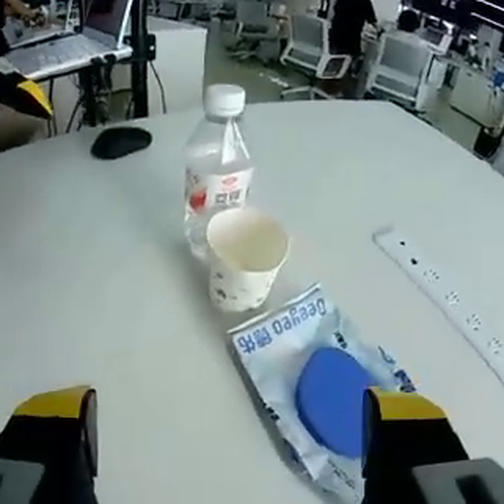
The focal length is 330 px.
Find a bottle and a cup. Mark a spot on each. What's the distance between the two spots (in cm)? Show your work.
Bottle: pixel (220, 167), depth ≈ 26.5 cm
Cup: pixel (247, 242), depth ≈ 28.4 cm
Difference across the image ≈ 6.5 cm
Depth difference = 28.4 - 26.5 = 1.9 cm
Distance = √(difference across the image² + depth difference²) = √(6.5² + 1.9²) = 6.8 cm
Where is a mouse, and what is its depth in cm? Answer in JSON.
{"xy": [115, 143], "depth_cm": 48.1}
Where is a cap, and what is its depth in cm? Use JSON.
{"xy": [223, 98], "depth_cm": 23.4}
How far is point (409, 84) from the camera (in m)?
2.242
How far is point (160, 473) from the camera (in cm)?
19.2
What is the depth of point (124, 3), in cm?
42.9
